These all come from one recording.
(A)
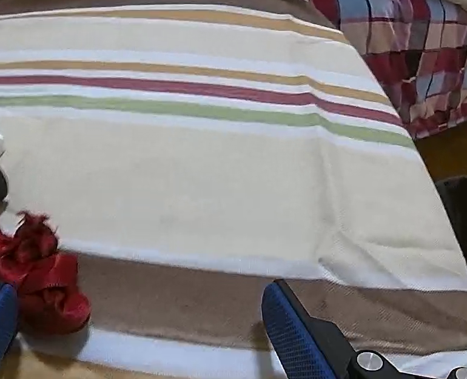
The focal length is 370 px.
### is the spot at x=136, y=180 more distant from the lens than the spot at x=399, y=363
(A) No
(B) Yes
(B)

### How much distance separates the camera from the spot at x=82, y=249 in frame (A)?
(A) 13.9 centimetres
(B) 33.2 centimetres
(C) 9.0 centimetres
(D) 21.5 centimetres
(A)

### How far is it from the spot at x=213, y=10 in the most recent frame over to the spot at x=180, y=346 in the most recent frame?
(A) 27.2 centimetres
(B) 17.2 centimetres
(A)

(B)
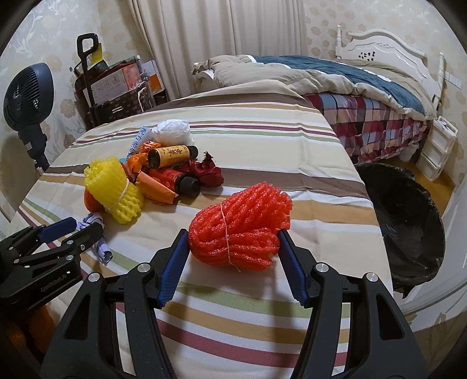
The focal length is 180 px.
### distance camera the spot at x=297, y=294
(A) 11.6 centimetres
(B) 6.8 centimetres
(B)

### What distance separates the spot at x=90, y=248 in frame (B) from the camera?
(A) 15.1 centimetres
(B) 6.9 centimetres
(A)

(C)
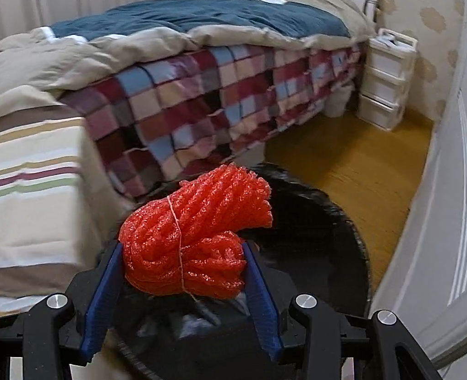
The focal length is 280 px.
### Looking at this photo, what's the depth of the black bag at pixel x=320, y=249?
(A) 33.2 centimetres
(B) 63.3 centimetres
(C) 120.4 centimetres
(A)

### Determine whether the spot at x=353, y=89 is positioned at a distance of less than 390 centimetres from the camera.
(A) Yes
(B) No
(A)

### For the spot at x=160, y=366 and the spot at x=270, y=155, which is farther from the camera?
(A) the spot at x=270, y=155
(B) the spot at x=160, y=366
(A)

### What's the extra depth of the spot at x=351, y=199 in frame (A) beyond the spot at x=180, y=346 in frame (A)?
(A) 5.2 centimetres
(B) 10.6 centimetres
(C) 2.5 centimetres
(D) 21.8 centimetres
(A)

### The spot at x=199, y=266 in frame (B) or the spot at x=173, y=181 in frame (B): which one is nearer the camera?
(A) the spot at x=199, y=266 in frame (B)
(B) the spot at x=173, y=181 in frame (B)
(A)

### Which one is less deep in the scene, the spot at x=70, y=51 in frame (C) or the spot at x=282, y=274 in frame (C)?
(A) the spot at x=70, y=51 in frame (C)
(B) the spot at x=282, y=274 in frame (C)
(B)

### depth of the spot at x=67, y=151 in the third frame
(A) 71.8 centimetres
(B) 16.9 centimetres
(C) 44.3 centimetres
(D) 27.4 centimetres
(D)

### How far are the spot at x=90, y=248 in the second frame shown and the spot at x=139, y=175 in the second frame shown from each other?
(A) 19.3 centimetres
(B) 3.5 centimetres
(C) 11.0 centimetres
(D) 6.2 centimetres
(C)

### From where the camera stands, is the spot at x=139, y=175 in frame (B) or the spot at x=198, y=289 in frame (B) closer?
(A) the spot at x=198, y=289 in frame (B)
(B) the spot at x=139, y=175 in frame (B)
(A)

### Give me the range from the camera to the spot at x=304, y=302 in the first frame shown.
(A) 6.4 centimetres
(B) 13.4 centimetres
(B)

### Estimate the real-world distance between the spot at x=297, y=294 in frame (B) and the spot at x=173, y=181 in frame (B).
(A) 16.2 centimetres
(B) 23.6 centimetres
(A)

